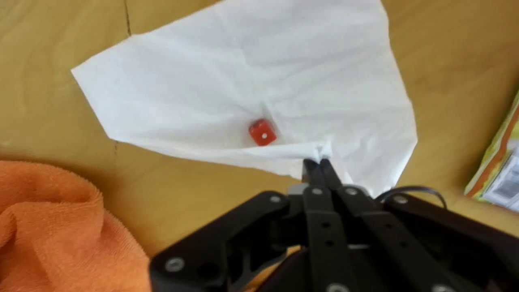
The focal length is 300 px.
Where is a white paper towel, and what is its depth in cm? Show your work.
Pixel: (285, 61)
Edges: (87, 98), (407, 98)
Apparent size = 407 − 87 = 320 px
True size ≈ 23.3 cm
Distance from the camera = focal length × true size / apparent size = 300 × 23.3 / 320 = 21.8 cm
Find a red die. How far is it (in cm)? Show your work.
Pixel: (262, 133)
Edges: (252, 138), (271, 127)
Apparent size = √((271 − 252)² + (138 − 127)²) = 22 px
True size ≈ 1.6 cm
Distance from the camera = focal length × true size / apparent size = 300 × 1.6 / 22 = 21.8 cm
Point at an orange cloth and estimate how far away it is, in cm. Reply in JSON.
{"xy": [71, 250], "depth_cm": 19.4}
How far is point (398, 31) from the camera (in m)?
0.22
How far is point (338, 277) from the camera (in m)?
0.07
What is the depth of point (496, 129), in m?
0.26
